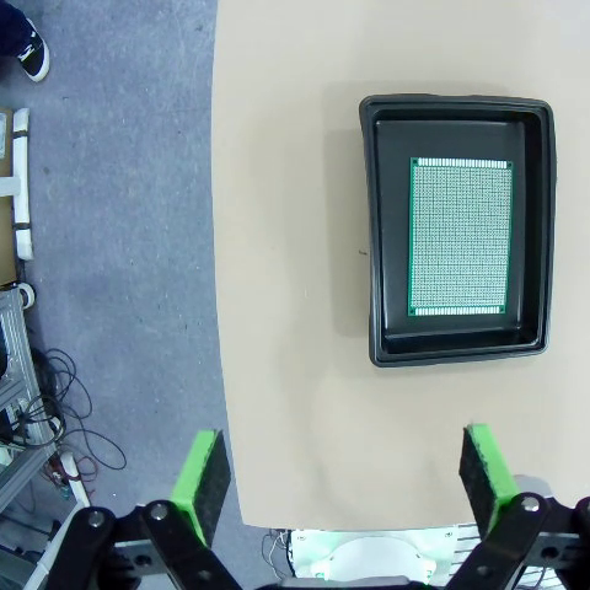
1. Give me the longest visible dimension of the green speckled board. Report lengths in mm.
119
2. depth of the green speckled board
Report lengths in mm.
324
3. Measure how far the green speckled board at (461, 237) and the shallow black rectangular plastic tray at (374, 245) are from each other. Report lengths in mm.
77
